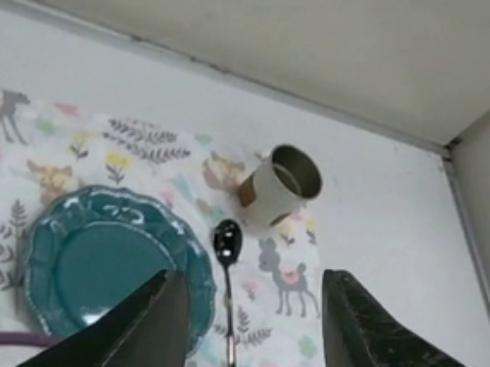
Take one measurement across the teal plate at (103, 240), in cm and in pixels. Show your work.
Real span ≈ 19.8 cm
Edge pixels: (24, 255), (213, 277)
Span in the image = √((213 - 24)² + (277 - 255)²) = 190 px
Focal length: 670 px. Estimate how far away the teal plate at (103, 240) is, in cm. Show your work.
Distance from the camera = focal length · real span / span in the image = 670 · 19.8 / 190 = 69.8 cm
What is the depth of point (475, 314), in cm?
100.4
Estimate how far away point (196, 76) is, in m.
0.899
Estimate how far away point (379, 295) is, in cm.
90.0
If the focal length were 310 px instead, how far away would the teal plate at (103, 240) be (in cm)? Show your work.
Distance from the camera = focal length · real span / span in the image = 310 · 19.8 / 190 = 32.3 cm
